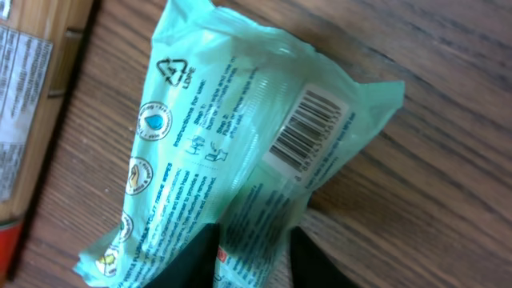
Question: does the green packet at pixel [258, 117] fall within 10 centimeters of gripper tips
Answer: yes

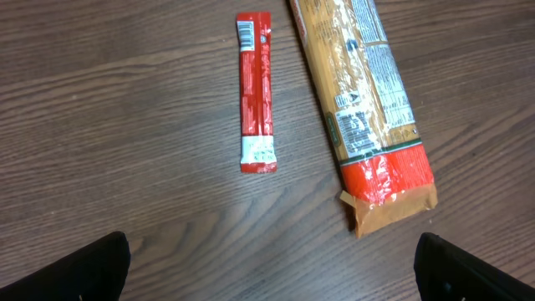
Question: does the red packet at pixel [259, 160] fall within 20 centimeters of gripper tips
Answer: yes

